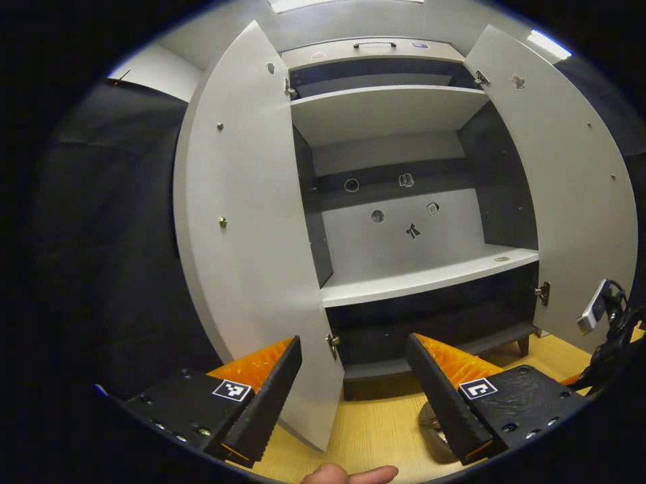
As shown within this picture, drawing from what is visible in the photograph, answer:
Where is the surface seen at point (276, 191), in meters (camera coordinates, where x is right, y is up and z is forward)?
(-0.061, 0.073, 0.267)

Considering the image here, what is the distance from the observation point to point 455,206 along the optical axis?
534 mm

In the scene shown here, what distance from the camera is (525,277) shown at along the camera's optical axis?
1.030 ft

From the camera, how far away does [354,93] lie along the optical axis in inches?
13.89

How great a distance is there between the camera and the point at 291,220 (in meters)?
0.301

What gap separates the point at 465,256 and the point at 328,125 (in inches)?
22.86

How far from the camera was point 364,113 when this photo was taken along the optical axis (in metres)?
0.443

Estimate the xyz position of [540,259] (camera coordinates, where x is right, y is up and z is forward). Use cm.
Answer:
(43.5, -3.8, 26.8)

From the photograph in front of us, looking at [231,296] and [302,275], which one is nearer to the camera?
[231,296]

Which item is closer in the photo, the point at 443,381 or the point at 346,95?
the point at 443,381

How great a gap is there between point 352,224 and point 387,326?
0.340m

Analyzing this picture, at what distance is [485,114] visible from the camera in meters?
0.339

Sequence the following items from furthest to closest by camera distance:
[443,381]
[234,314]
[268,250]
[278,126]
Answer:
[278,126]
[268,250]
[234,314]
[443,381]

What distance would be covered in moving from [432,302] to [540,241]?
363 millimetres

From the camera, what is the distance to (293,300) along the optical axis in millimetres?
250

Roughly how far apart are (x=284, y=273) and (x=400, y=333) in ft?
1.286

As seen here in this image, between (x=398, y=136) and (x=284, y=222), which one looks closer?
(x=284, y=222)

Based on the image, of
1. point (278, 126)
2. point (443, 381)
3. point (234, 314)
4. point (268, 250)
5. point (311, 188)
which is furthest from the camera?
point (311, 188)

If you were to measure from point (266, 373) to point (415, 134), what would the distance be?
0.713m

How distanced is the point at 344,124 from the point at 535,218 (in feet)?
1.754

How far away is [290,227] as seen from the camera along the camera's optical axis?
0.959 ft

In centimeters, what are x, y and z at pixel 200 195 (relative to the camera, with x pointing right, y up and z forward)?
(-8.8, 3.7, 13.1)

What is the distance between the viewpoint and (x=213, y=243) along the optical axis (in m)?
0.140
